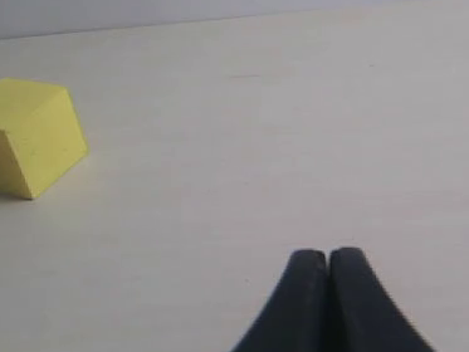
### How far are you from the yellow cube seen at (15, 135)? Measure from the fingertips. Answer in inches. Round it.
14 in

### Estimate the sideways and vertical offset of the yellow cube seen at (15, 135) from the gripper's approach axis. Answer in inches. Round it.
8 in to the left, 3 in down

